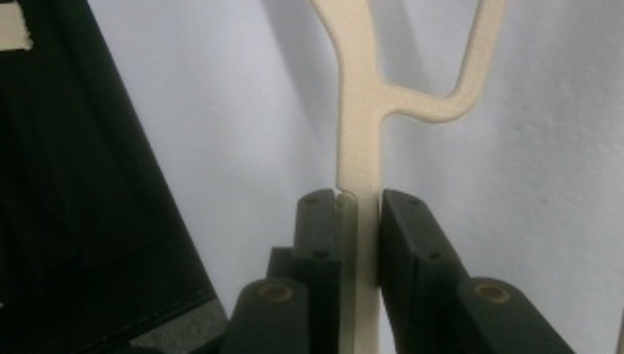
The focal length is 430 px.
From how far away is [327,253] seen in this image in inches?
3.03

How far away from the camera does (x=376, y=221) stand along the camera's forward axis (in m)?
0.100

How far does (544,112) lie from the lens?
153 millimetres

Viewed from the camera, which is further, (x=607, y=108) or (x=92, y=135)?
(x=92, y=135)

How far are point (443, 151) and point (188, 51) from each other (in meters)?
0.098

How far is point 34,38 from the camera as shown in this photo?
0.222m

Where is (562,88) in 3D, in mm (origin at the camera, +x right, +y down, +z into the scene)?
(90, -31, 152)

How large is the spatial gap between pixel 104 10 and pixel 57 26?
9.7 cm

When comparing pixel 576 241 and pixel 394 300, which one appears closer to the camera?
pixel 394 300

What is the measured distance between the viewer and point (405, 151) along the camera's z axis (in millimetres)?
155

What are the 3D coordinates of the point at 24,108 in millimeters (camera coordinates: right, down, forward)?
(-154, -36, 230)

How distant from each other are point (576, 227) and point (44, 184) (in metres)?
0.266

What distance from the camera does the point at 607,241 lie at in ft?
0.515

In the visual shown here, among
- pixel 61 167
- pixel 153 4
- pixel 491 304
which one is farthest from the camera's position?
pixel 61 167

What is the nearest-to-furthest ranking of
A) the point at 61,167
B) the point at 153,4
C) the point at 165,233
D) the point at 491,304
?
the point at 491,304 → the point at 153,4 → the point at 61,167 → the point at 165,233

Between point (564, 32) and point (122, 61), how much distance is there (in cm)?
15.6

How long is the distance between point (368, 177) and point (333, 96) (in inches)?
2.24

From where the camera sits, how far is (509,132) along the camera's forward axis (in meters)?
0.154

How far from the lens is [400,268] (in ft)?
0.266

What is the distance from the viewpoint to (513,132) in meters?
0.154

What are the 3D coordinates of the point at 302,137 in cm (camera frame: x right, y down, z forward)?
(-0.3, -1.4, 15.6)

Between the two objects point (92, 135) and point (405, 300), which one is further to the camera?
point (92, 135)

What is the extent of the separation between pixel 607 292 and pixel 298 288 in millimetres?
149
